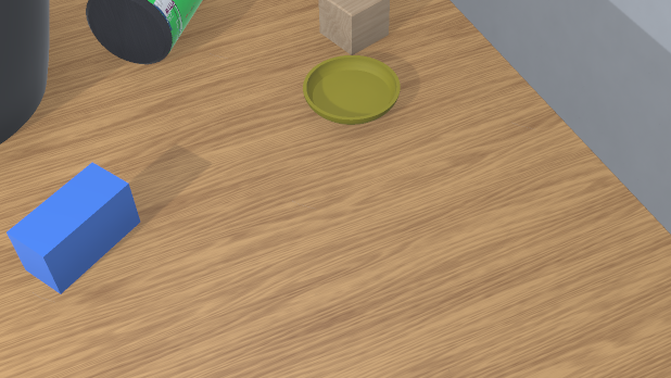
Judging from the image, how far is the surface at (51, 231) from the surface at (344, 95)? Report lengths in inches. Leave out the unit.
9.9

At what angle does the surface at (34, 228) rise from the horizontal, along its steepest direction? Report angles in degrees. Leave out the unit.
0

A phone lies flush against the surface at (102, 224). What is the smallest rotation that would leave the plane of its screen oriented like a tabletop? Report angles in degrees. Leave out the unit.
90

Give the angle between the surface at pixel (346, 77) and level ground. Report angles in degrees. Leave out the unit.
0

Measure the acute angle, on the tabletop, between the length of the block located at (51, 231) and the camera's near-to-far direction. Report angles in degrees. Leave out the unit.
36

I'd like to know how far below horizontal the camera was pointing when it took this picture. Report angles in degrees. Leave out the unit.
48

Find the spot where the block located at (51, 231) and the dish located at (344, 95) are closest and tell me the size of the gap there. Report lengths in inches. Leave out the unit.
6.2

